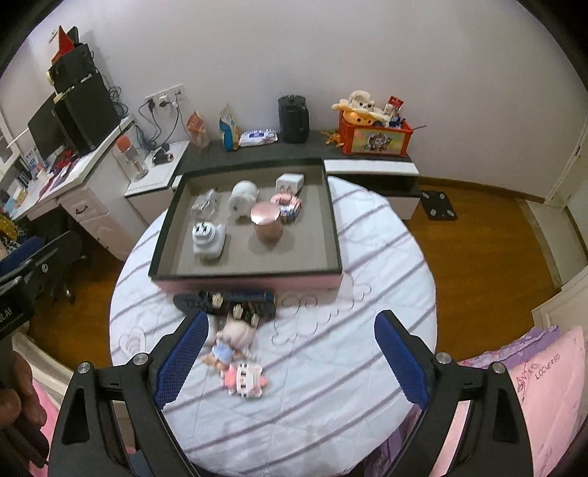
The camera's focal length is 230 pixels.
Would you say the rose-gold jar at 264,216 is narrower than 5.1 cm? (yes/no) Yes
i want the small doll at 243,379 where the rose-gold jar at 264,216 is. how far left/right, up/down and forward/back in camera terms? 1.9 cm right, 20.8 cm up, 8.7 cm forward
